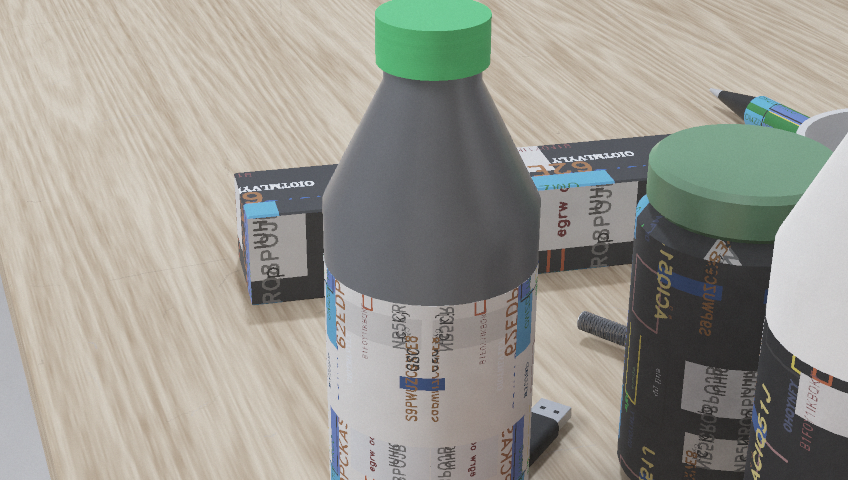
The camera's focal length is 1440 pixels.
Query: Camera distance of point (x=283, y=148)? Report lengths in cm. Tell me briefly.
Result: I'd estimate 72.7 cm.
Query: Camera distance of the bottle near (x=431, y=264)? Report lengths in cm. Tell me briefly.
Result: I'd estimate 36.7 cm.
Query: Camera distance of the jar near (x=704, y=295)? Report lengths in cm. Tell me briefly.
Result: I'd estimate 42.0 cm.
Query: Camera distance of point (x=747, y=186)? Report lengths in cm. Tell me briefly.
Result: I'd estimate 41.2 cm.
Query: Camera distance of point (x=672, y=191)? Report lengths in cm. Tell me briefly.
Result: I'd estimate 41.8 cm.
